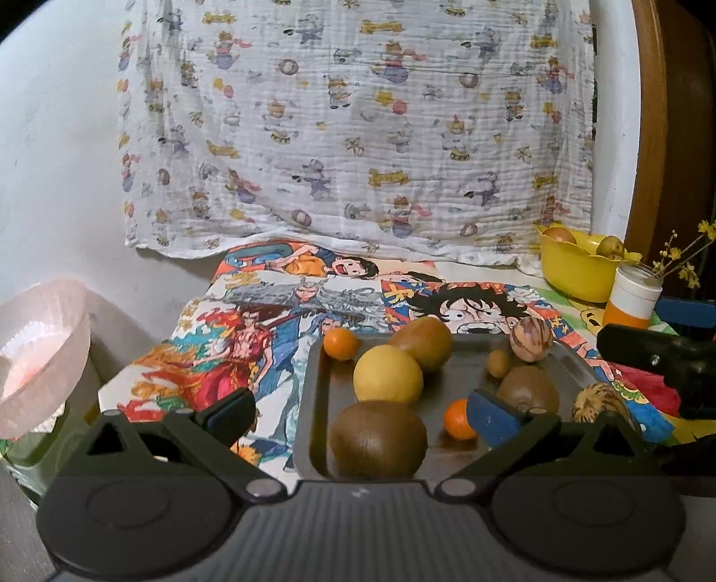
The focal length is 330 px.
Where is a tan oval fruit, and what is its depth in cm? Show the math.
Pixel: (425, 343)
Opposite edges: (406, 325), (448, 359)
Apparent size = √((448 − 406)² + (359 − 325)²) = 54 px
Actual size ≈ 5.2 cm
Depth = focal length × actual size / apparent size = 330 × 5.2 / 54 = 31.8 cm
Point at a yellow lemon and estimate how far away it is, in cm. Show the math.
Pixel: (387, 375)
Opposite edges: (354, 370), (423, 377)
Apparent size = √((423 − 354)² + (377 − 370)²) = 69 px
Actual size ≈ 5.6 cm
Depth = focal length × actual size / apparent size = 330 × 5.6 / 69 = 26.8 cm
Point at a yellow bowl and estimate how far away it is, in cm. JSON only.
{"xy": [577, 273], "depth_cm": 46.2}
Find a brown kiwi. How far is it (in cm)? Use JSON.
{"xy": [378, 439], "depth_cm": 19.2}
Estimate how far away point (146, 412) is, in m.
0.205
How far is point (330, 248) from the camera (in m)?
0.594
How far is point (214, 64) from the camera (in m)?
0.452
